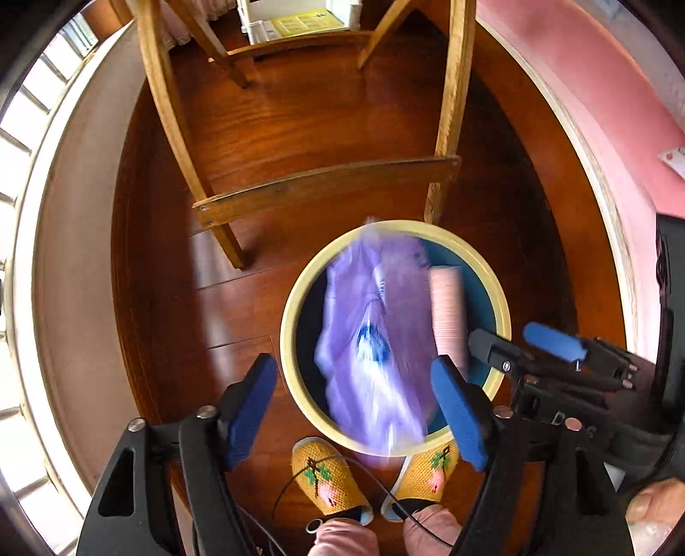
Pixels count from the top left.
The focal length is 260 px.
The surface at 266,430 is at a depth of 462 millimetres.
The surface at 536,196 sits 530 millimetres from the camera.
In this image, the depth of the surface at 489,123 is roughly 551 millimetres.
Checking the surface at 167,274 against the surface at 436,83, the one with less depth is the surface at 167,274.
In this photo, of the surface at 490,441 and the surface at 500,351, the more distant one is the surface at 500,351.
